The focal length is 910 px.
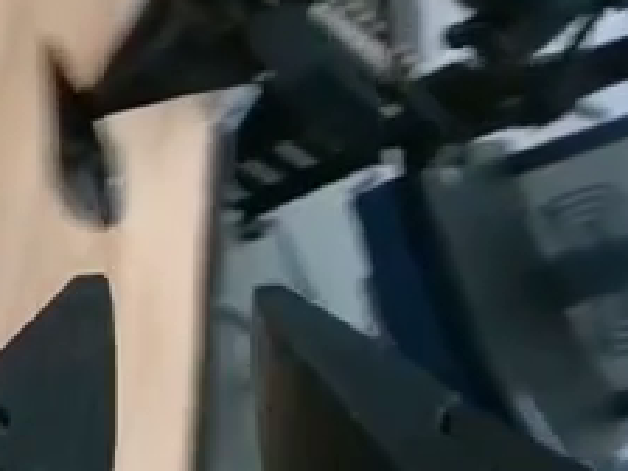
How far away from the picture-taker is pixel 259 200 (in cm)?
92.5

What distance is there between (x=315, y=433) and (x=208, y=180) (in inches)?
22.97

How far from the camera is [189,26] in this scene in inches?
15.41

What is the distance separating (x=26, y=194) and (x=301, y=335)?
460 millimetres

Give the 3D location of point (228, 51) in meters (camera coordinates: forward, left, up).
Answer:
(0.404, 0.039, 0.082)

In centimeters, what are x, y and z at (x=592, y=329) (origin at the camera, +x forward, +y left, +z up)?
(176.9, -47.6, -16.1)

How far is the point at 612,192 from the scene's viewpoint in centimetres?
173.2

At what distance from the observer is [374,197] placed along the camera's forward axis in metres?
1.52

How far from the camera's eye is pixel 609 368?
1763 mm

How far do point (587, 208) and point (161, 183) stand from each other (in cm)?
127.1

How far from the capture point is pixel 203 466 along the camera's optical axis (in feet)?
1.85

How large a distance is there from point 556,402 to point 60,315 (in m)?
1.54

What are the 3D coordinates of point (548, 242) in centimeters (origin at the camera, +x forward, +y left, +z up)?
(178.8, -41.0, -0.8)

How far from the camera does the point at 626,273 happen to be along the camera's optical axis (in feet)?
5.68

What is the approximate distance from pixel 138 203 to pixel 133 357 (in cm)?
10.7

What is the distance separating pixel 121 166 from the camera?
0.59m

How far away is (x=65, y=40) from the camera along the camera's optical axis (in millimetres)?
590
